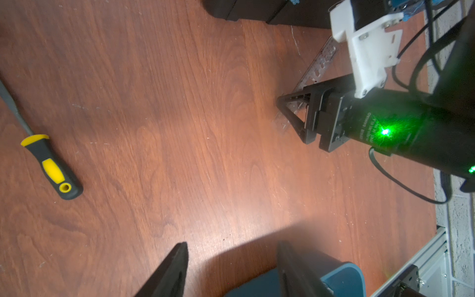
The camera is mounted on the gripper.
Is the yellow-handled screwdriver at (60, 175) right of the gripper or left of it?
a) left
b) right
a

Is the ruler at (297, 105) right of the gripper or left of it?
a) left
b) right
b

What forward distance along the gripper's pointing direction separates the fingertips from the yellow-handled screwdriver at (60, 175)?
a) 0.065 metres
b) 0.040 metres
a

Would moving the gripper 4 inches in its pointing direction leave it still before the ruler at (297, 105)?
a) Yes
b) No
a

